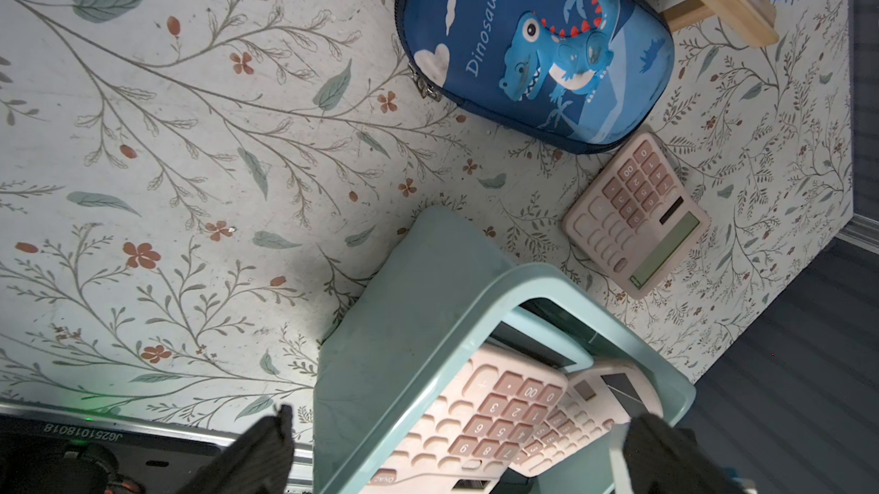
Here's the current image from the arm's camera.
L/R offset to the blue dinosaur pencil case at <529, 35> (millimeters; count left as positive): -48
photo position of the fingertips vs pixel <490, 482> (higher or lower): higher
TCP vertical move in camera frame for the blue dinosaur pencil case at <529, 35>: up
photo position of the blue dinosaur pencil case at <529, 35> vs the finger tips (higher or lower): higher
